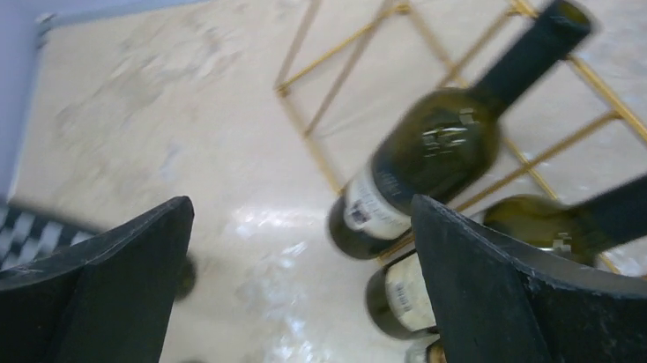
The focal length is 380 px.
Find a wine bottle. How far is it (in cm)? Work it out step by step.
Location: (436, 153)
Edges: (432, 92), (489, 166)
Apparent size = √((489 − 432)² + (166 − 92)²) = 93 px
Actual size ≈ 6.5 cm
Depth = focal length × actual size ÷ apparent size = 380 × 6.5 ÷ 93 = 26.6 cm
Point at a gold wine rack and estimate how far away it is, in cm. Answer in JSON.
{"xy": [397, 3], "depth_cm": 48.9}
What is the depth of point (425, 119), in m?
0.272
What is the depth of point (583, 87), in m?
0.394
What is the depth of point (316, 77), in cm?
51.1
